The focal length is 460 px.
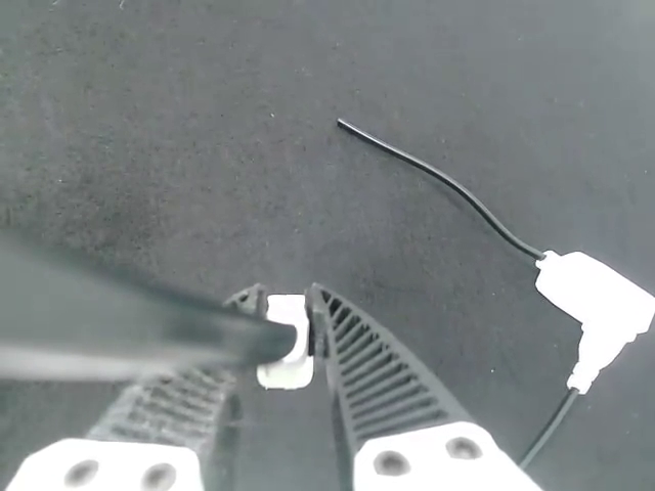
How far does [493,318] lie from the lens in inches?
9.02

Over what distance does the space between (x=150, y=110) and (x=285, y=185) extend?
75mm

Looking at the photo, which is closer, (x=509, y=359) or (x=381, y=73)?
(x=509, y=359)

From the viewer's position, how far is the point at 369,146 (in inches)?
9.75

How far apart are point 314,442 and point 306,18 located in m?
0.223

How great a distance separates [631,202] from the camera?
0.270 m

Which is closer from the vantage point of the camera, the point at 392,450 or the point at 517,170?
the point at 392,450

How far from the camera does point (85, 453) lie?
76 mm

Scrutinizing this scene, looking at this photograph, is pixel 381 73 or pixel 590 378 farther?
pixel 381 73

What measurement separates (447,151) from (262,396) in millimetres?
160

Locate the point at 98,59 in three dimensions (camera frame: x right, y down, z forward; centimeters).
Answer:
(-11.2, -8.9, 23.4)

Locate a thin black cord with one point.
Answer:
(443,177)

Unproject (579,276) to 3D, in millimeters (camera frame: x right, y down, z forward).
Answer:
(127, 19, 231)

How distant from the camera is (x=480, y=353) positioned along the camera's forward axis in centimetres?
22.2

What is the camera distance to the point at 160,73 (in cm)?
23.8

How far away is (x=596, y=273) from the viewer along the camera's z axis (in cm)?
22.8

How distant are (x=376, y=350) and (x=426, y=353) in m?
0.121

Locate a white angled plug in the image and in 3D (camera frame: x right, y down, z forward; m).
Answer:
(599, 308), at (0.135, 0.034, 0.227)

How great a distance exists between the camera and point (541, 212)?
255 millimetres
